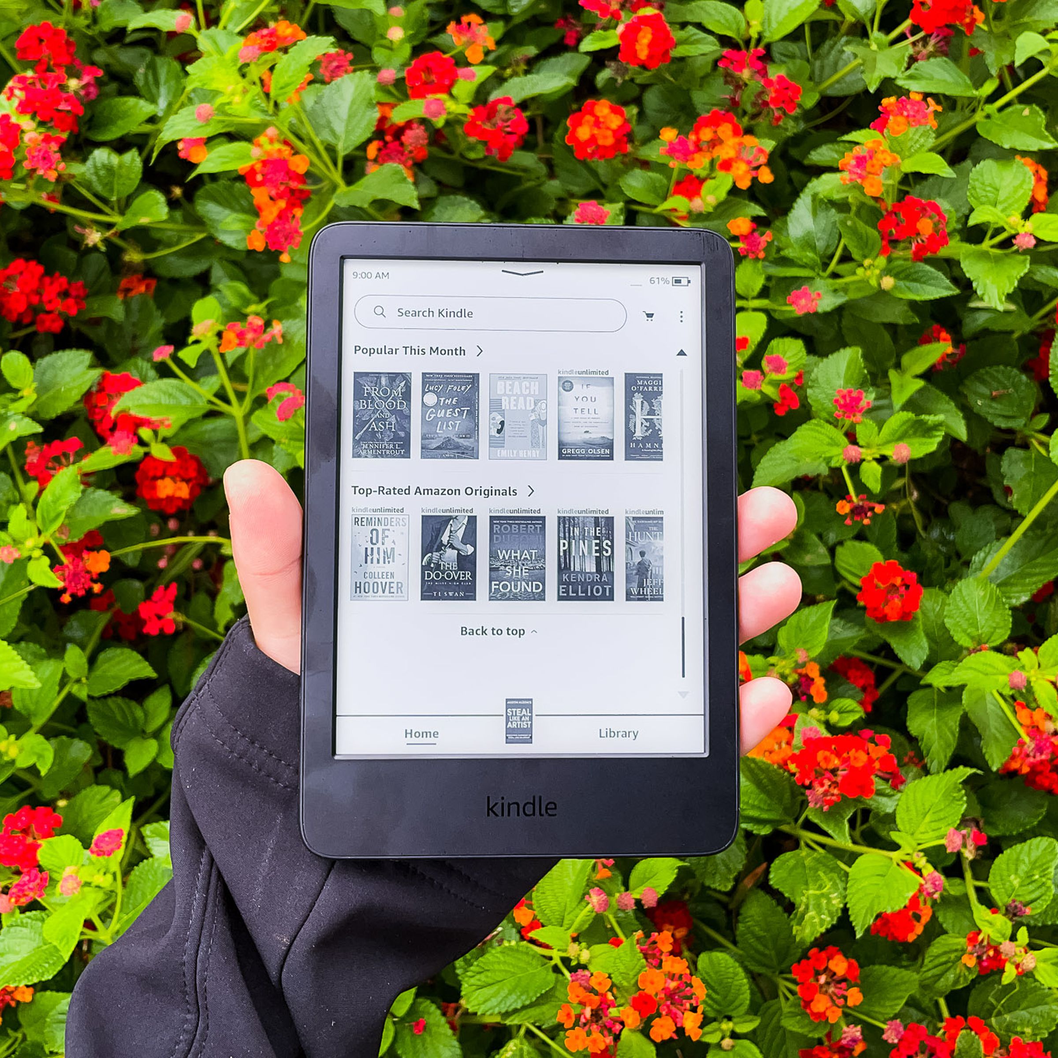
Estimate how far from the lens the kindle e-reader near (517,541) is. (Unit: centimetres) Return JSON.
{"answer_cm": 34.8}

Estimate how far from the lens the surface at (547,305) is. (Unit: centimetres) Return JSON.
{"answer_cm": 34.9}

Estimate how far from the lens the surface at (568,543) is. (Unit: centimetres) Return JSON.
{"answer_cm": 34.9}

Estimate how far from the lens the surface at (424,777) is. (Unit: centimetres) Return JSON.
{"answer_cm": 34.2}

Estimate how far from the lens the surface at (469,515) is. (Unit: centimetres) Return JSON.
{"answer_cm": 34.7}

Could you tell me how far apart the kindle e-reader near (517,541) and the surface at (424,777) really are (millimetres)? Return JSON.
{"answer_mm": 63}

